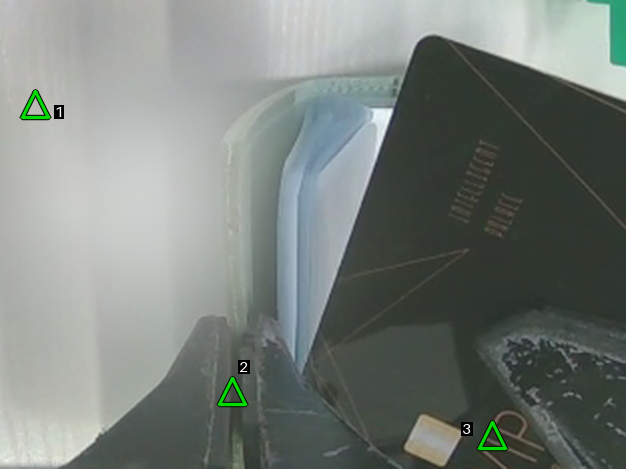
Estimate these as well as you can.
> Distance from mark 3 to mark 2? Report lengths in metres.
0.055 meters.
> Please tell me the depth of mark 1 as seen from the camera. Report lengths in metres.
0.144 meters.
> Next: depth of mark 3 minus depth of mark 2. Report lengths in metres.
0.033 meters.
